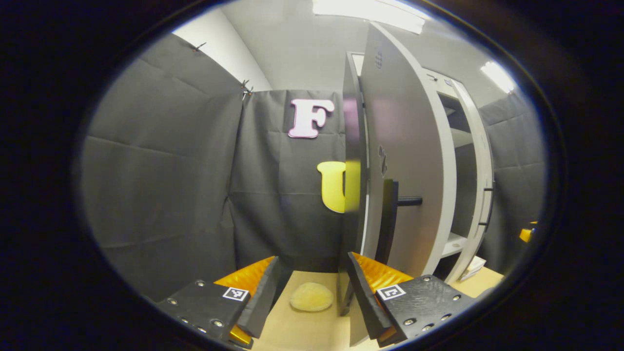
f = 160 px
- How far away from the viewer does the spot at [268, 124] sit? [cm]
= 79.7
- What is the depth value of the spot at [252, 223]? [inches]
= 29.6
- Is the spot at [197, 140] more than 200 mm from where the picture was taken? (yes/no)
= yes
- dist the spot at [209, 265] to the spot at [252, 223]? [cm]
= 35.6
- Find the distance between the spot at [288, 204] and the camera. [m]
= 0.780
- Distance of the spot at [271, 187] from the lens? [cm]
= 77.5
